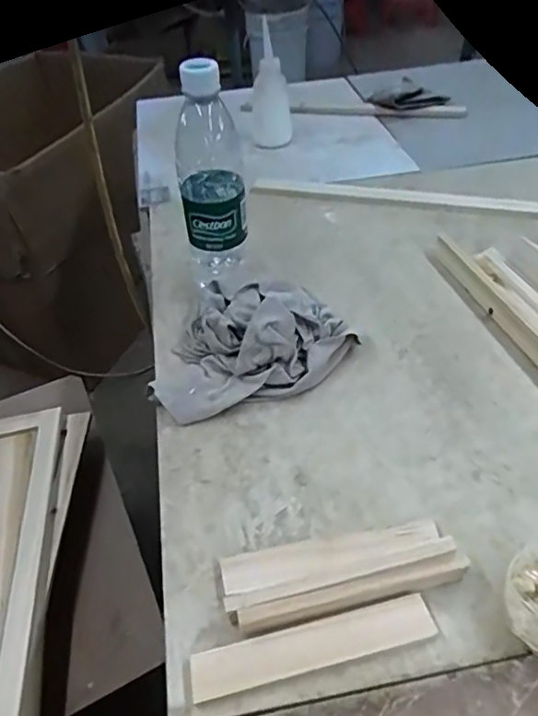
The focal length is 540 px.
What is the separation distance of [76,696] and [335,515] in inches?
15.35

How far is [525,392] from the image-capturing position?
0.482m

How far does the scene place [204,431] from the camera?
467 mm

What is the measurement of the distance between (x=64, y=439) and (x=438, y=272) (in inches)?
21.18

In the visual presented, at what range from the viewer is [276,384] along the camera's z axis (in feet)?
1.580

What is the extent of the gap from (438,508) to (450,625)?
84 mm

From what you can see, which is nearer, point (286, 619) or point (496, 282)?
point (286, 619)

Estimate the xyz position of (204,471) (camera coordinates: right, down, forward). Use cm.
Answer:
(-5.2, 9.3, 44.0)

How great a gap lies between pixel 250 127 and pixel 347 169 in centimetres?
15.8

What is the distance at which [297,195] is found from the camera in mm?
711

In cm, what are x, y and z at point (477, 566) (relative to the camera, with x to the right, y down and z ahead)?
(14.9, 14.9, 38.3)

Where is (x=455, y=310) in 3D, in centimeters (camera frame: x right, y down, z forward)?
(19.2, -4.9, 55.4)

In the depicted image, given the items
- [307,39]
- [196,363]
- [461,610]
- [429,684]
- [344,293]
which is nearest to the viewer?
[429,684]

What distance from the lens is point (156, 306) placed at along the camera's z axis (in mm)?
589

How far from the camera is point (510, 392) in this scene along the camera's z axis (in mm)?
484

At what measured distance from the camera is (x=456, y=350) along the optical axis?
518mm

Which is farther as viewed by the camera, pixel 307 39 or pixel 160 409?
pixel 307 39

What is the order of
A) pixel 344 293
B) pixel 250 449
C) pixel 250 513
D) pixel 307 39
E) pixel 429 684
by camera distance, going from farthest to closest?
pixel 307 39, pixel 344 293, pixel 250 449, pixel 250 513, pixel 429 684

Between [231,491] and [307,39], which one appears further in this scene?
[307,39]

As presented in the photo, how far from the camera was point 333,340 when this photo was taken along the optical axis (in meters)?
0.505

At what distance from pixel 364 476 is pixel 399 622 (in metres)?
0.114

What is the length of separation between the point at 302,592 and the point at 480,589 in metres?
0.128

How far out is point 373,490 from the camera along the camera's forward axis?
1.395 feet
